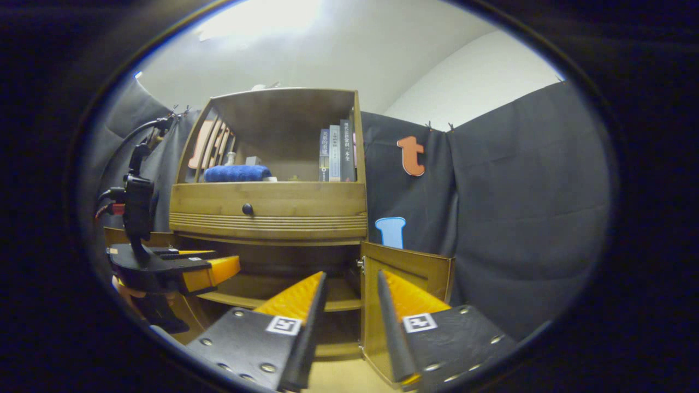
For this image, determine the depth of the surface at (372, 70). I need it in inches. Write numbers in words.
Seventy-one inches
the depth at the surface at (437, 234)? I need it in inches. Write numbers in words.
Thirty-five inches
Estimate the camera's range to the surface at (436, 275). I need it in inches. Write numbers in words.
Seven inches
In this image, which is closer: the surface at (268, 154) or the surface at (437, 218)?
The surface at (268, 154)
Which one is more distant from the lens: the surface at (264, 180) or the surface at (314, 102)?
The surface at (314, 102)
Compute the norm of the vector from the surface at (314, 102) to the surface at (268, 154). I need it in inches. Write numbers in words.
Fourteen inches
